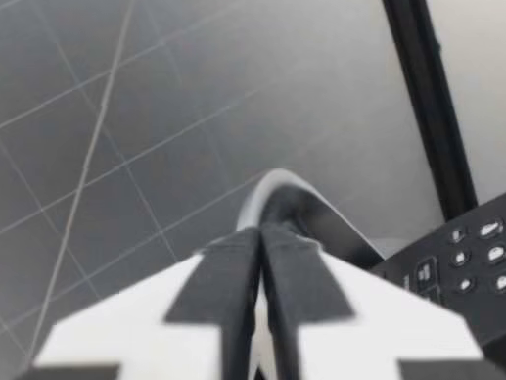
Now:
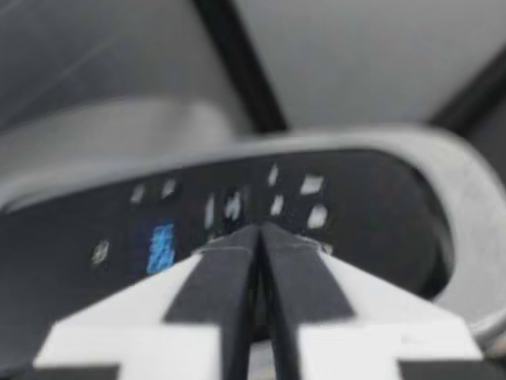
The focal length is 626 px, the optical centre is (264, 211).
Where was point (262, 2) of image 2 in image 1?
[488, 172]
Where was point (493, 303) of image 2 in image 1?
out of view
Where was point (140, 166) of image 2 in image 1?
hidden
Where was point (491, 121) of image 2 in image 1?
out of view
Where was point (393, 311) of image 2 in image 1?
on the gripper
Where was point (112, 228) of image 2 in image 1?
hidden
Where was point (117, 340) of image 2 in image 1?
on the gripper
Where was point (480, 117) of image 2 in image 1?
out of view
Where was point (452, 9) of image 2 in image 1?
out of view
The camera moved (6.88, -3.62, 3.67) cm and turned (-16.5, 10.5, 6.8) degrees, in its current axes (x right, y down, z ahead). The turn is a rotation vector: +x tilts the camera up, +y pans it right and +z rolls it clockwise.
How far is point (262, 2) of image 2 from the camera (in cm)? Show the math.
Match in image 1: (488, 172)
Lens distortion: small
With the camera's turn undone = (488, 172) rotated by (16.5, -10.5, -6.8) degrees = (358, -32)
Shift in x = 358 - 262 = 96 px
Pixels from centre = 358 - 264 = 94 px
Depth = (focal length × move right - pixels from centre × move ahead) / shift = (626 × 6.88 - 94 × 3.67) / 96 = (4306.88 - 344.98) / 96 = 3961.9 / 96 = 41.3 cm
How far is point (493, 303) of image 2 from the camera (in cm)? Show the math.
Match in image 1: out of view, so can't triangulate
Depth by eye ≈ 18.7 cm
